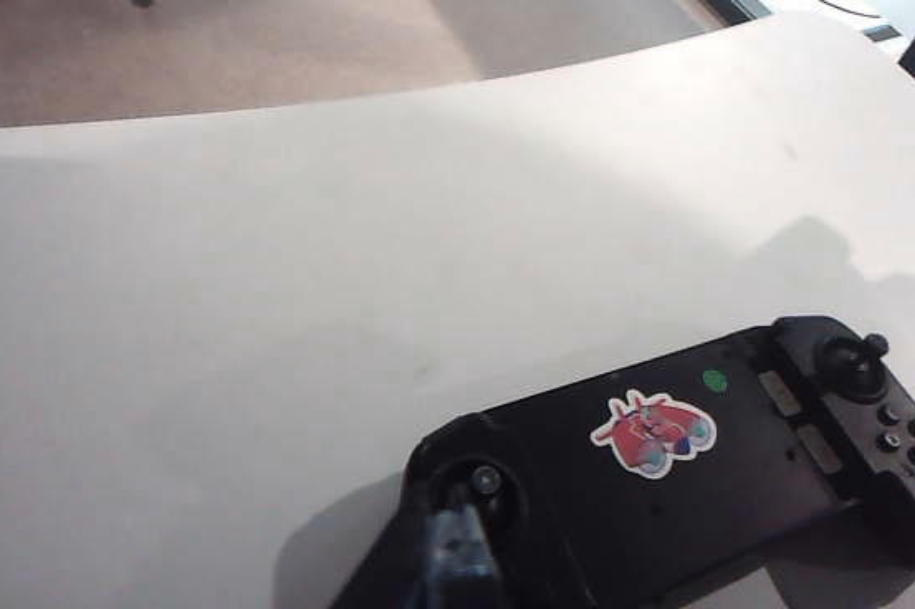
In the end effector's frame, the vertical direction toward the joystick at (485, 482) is down.
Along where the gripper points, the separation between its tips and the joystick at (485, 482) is 113 mm.
